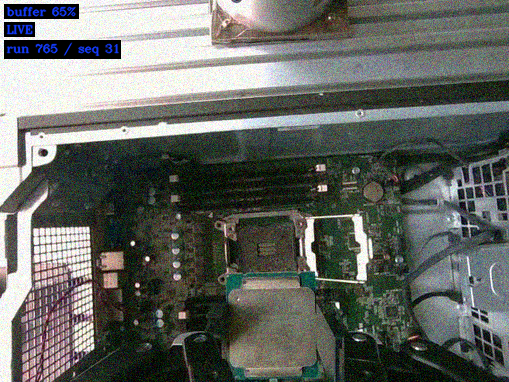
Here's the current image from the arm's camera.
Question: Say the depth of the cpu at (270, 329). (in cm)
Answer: 15.7 cm

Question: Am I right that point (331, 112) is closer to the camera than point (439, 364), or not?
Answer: no

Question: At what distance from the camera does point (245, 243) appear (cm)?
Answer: 32.2 cm

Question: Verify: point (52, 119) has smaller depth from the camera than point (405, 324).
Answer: yes

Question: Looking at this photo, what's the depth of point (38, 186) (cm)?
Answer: 20.0 cm

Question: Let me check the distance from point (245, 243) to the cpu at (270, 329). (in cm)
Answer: 16.7 cm

